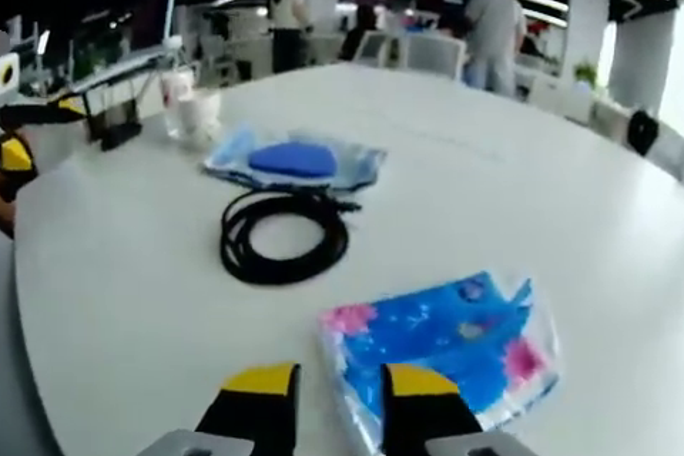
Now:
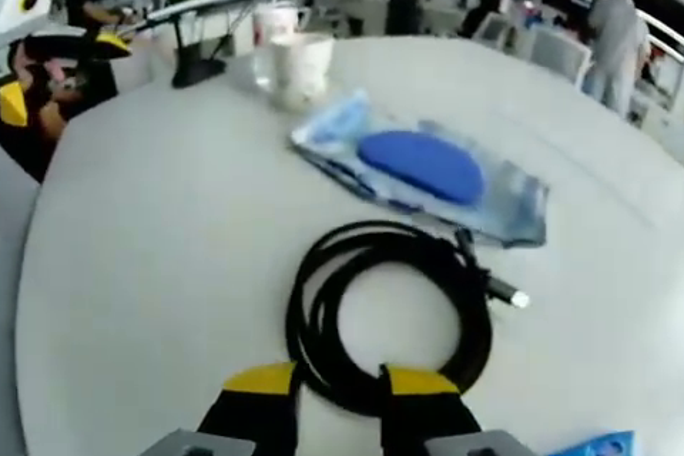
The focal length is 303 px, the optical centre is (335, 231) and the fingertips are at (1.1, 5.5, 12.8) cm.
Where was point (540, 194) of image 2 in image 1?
[378, 157]
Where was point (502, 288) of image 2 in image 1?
[346, 207]
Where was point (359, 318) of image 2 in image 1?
[263, 240]
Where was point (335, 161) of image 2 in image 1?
[234, 172]
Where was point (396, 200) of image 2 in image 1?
[276, 183]
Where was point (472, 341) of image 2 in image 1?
[332, 237]
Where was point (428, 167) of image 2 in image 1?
[296, 161]
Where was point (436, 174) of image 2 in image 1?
[302, 163]
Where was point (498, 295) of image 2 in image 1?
[345, 209]
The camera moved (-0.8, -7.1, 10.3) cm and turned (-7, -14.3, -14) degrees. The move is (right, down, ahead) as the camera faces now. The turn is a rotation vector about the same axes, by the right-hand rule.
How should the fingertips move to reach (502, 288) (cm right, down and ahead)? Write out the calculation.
Same point in image 1: (346, 207)
Lens distortion: large, but it mostly cancels out here
Without the rotation = (346, 207) rotated by (7, 14.3, 14) degrees = (435, 181)
Parallax in y = 181 - 288 = -107 px
Pixels from centre = 181 - 231 = -50 px
Depth = (focal length × move down - pixels from centre × move ahead) / parallax = (303 × (-7.1) - (-50) × 10.3) / (-107) = (-2151.3 - (-515)) / (-107) = -1636.3 / (-107) = 15.3 cm
Right of the camera ≈ 9.6 cm
Down from the camera ≈ 3.3 cm
From the fingertips = (right, down, depth) - fingertips = (9.6, 3.3, 15.3) - (1.1, 5.5, 12.8) = (8.5, -2.2, 2.5) cm
Is that point where the fingertips would close? no
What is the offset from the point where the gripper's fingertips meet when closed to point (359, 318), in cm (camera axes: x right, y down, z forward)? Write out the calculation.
Same point in image 1: (263, 240)
Lens distortion: small
Without the rotation = (263, 240) rotated by (7, 14.3, 14) degrees = (344, 195)
Parallax in y = 195 - 318 = -123 px
Pixels from centre = 195 - 231 = -36 px
Depth = (focal length × move down - pixels from centre × move ahead) / parallax = (303 × (-7.1) - (-36) × 10.3) / (-123) = (-2151.3 - (-370.8)) / (-123) = -1780.5 / (-123) = 14.5 cm
Right of the camera = (x - centre x) × depth / focal length = (359 - 335) × 14.5 / 303 = 1.1 cm
Down from the camera = (y - centre y) × depth / focal length = (318 - 231) × 14.5 / 303 = 4.2 cm
From the fingertips = (right, down, depth) - fingertips = (1.1, 4.2, 14.5) - (1.1, 5.5, 12.8) = (0.0, -1.3, 1.7) cm
Is that point where the fingertips would close? no
